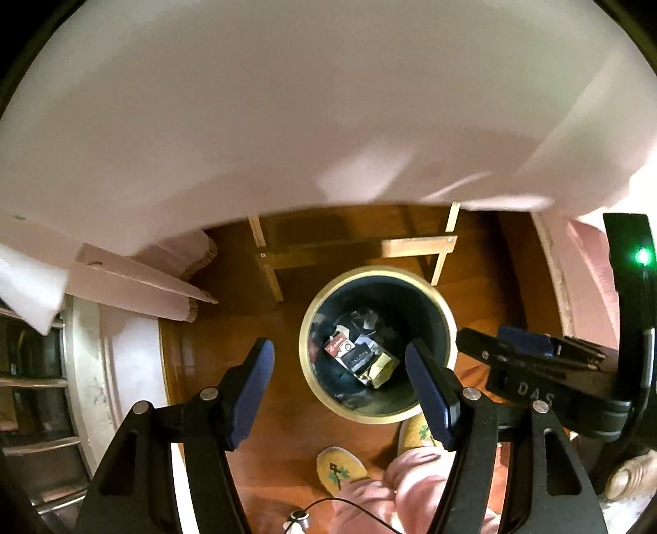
| point <318, 268> depth (from camera) | 61.0 cm. |
| point <282, 256> distance from viewpoint | 47.1 cm. |
| point <469, 233> distance to camera | 64.4 cm. |
| point <272, 472> camera depth | 48.7 cm. |
| point <364, 467> distance from lens | 45.9 cm. |
| point <374, 296> depth value | 48.6 cm. |
| camera-to-point <263, 243> distance | 46.1 cm. |
